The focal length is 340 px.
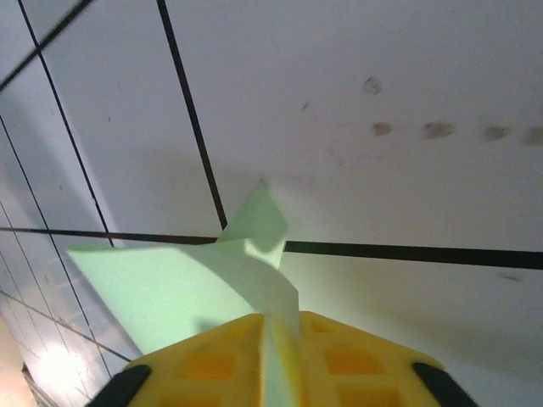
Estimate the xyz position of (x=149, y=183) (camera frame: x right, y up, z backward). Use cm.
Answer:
(-5.3, 1.0, -14.5)

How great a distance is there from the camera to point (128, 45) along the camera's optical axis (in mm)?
122

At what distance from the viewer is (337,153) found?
0.284 ft

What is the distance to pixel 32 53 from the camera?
17.0 cm

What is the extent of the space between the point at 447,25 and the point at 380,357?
0.067 metres

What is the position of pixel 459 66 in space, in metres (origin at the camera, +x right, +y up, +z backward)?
(0.037, 0.027, -0.065)

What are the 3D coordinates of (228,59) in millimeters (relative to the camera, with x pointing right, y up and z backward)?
(-12, 43, -97)

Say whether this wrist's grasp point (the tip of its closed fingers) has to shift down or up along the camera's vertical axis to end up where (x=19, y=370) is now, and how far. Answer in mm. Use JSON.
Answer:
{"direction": "down", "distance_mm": 279}

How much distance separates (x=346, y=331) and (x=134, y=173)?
11.6 cm

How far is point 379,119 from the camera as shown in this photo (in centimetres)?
7.7

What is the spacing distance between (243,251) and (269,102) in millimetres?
51

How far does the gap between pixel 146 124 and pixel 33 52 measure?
9.4cm

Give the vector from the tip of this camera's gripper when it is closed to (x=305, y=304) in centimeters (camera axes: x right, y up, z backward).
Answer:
(0.9, 0.1, -2.0)

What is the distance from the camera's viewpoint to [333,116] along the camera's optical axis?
8.4cm

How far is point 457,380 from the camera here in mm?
88

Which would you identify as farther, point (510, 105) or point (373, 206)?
point (373, 206)

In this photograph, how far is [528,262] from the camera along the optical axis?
6.9cm

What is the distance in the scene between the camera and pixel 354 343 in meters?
0.072

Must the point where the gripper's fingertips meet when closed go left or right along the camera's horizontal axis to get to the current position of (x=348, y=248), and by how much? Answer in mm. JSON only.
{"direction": "right", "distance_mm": 20}

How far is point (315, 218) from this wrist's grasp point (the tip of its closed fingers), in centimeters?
3.3

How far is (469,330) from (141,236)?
0.142 metres

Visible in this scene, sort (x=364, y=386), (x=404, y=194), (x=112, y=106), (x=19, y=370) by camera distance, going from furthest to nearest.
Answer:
1. (x=19, y=370)
2. (x=112, y=106)
3. (x=404, y=194)
4. (x=364, y=386)

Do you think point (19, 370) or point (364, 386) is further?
point (19, 370)

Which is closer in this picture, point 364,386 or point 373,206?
point 364,386

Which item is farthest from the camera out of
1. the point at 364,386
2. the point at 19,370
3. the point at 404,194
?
the point at 19,370

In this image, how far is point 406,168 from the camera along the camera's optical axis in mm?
77

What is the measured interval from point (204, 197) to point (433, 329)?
0.280 ft
